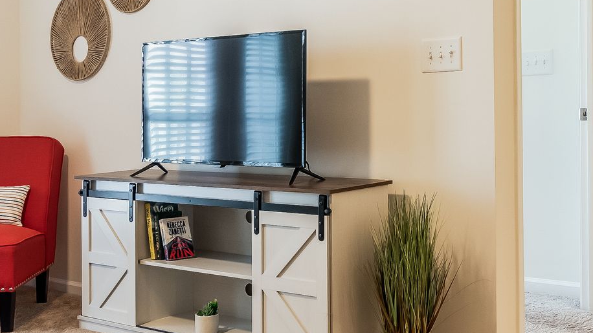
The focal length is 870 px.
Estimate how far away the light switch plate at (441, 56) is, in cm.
314.5
